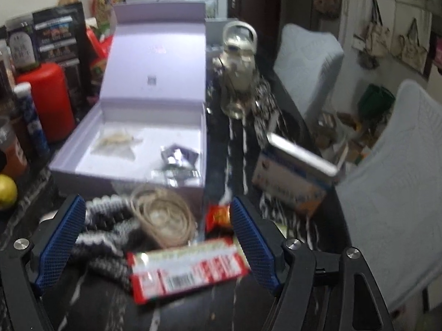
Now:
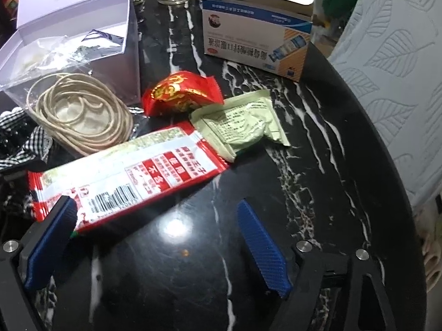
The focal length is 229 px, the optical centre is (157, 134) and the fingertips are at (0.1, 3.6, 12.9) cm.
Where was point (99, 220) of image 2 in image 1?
[173, 292]
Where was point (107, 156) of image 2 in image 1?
[181, 254]
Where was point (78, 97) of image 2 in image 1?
[166, 208]
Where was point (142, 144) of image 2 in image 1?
[202, 250]
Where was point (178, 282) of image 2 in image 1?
out of view
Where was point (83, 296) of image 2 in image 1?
out of view
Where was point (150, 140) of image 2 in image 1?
[206, 248]
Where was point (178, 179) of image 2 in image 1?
[219, 275]
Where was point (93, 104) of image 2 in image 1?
[175, 215]
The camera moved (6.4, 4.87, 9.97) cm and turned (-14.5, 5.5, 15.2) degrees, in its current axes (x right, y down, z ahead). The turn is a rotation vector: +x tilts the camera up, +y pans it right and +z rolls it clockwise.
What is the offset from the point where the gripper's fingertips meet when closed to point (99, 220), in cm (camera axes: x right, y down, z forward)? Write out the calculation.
In image 1: (173, 292)
Lens distortion: too large to triangulate
Estimated depth ≈ 12.6 cm
Right of the camera ≈ -3.4 cm
Down from the camera ≈ 5.1 cm
Offset = (right, down, depth) − fingertips = (-3.4, 5.1, 12.6) − (0.1, 3.6, 12.9) = (-3.5, 1.5, -0.3) cm
Would the fingertips close on that exact spot? maybe
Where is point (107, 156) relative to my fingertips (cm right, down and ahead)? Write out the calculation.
In image 1: (181, 254)
Lens distortion: too large to triangulate
Estimated depth ≈ 16.0 cm
Right of the camera = (x − centre x) × depth / focal length = (107 − 157) × 16.0 / 229 = -3.5 cm
Down from the camera = (y − centre y) × depth / focal length = (156 − 134) × 16.0 / 229 = 1.5 cm
Offset = (right, down, depth) − fingertips = (-3.5, 1.5, 16.0) − (0.1, 3.6, 12.9) = (-3.6, -2.1, 3.1) cm
Would the fingertips close on that exact spot? no
